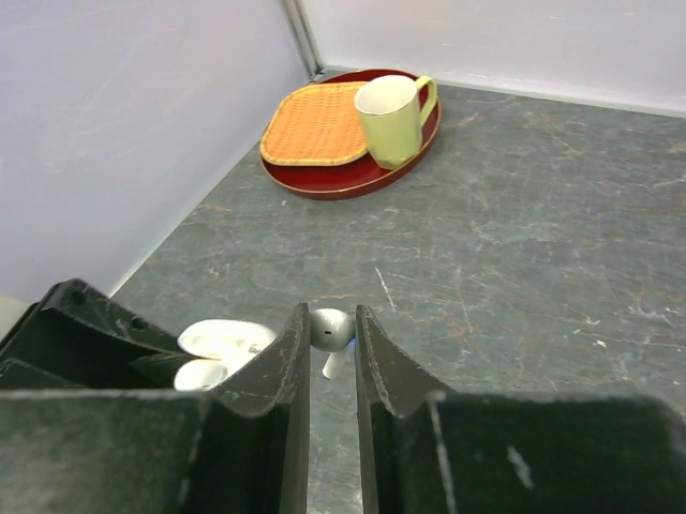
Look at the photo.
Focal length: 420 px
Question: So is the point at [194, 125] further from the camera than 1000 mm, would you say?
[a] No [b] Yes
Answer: a

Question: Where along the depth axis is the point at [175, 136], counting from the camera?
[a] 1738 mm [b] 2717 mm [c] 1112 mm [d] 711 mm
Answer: d

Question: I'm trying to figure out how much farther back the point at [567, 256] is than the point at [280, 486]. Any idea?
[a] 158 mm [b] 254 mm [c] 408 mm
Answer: c

